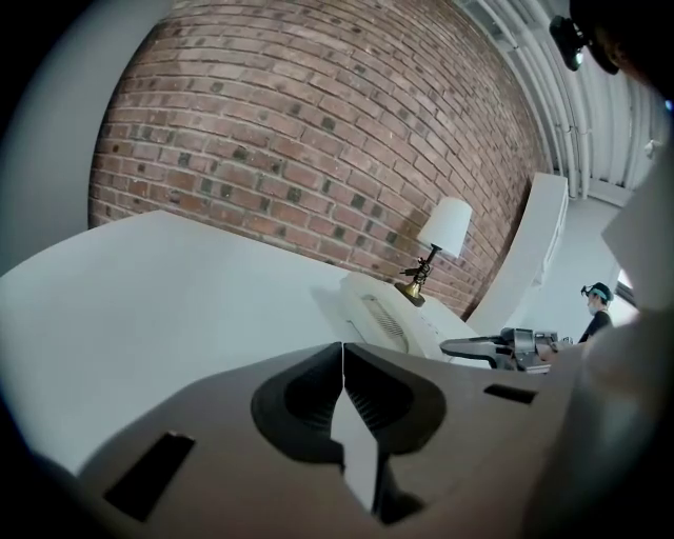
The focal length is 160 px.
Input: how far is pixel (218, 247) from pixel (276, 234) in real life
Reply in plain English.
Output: Somewhere around 6.8 in.
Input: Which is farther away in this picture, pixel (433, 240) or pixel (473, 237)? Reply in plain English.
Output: Pixel (473, 237) lies farther out.
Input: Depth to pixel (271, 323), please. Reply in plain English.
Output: Around 8.3 in.
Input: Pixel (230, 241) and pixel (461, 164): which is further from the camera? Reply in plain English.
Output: Pixel (461, 164) is farther.
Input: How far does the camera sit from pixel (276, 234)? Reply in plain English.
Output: It's 17.9 in away.
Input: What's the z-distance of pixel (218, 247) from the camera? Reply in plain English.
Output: It's roughly 12.6 in from the lens.
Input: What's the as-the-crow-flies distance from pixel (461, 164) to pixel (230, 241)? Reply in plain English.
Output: I'd say 35.1 in.
